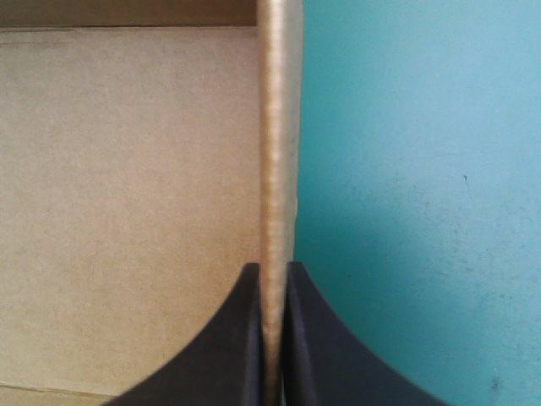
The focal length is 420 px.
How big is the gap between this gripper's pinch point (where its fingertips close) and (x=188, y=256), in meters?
0.08

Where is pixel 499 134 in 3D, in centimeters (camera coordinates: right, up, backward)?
(17.7, 3.8, -32.6)

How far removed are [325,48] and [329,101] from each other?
56 mm

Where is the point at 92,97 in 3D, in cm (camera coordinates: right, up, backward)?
(-7.7, 3.7, -18.2)

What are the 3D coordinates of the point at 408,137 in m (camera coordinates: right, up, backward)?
(0.116, 0.038, -0.351)

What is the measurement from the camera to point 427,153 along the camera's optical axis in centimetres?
34.2

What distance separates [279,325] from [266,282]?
0.01 m

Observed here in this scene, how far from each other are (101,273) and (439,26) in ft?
1.09

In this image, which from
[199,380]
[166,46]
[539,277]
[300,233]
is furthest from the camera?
[300,233]

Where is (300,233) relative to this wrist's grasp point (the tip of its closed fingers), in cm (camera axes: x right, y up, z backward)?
(2.6, -1.2, -24.2)

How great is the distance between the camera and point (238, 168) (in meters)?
0.18

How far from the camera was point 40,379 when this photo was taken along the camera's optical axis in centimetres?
20.8

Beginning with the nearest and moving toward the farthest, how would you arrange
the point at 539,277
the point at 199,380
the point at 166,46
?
the point at 199,380, the point at 166,46, the point at 539,277

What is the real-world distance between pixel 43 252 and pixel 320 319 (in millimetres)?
159

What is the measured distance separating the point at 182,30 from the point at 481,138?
257 mm

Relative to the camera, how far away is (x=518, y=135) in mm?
321

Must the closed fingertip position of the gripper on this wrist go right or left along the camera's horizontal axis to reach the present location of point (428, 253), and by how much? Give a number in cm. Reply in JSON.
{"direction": "right", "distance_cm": 12.1}

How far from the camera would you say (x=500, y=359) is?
0.950 feet

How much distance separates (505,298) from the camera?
0.977ft

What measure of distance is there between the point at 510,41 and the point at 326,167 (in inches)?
6.99

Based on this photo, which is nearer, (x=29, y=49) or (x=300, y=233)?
(x=29, y=49)

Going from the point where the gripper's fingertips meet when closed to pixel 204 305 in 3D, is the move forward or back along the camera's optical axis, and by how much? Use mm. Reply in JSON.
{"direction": "forward", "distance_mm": 69}

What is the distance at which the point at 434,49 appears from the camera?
0.36 m

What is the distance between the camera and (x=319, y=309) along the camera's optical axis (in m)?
0.09

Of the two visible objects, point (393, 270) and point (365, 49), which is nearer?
point (393, 270)

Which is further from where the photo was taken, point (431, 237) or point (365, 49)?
point (365, 49)

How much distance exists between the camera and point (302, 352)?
0.08 meters
